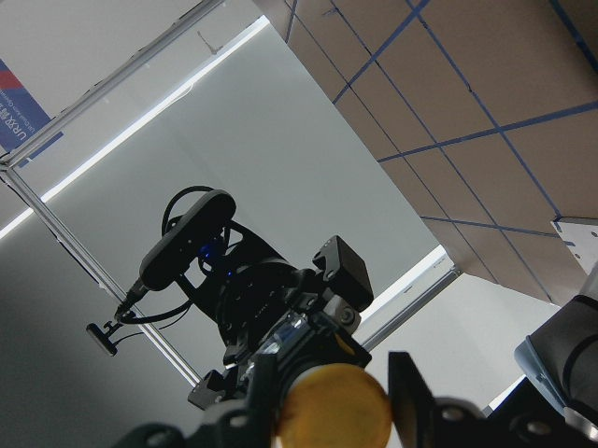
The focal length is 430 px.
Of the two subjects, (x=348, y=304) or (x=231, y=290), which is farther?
(x=231, y=290)

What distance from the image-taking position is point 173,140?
7.287ft

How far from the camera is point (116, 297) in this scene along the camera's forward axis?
1451 millimetres

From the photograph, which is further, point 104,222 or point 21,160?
point 104,222

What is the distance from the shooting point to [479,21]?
1.921ft

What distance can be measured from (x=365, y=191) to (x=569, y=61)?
1.852 meters

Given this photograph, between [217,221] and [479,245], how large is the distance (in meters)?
0.982

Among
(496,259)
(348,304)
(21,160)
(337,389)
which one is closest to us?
(337,389)

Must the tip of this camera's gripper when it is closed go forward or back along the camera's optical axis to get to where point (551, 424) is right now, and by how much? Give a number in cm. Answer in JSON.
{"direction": "back", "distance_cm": 5.7}

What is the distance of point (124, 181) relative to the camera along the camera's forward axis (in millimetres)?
2215

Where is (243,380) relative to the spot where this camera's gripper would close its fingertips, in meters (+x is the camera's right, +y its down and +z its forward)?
(-0.046, 0.035, 0.099)

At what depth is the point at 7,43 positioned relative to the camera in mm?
2058

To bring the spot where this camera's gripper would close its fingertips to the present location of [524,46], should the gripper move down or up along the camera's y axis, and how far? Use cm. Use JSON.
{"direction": "up", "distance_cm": 28.7}

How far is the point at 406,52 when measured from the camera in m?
0.797

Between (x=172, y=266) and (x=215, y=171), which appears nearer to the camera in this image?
(x=172, y=266)

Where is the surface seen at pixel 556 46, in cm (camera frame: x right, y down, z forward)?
(30.2, -21.2, 50.8)

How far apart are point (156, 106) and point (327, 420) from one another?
2.267 metres

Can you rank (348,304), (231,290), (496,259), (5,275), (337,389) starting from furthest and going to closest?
(5,275) → (496,259) → (231,290) → (348,304) → (337,389)

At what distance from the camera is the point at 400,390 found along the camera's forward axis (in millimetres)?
139

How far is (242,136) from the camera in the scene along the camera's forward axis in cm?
225.8

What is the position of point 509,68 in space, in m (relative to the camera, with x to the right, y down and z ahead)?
(0.291, -0.219, 0.602)

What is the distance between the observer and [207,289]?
0.365 m

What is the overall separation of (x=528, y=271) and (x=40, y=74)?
226.5 centimetres

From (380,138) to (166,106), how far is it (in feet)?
4.476

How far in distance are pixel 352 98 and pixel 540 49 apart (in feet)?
2.296

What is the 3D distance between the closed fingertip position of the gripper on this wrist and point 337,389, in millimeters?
12

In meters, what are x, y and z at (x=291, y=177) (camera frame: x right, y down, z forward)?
(-0.044, -0.255, 2.309)
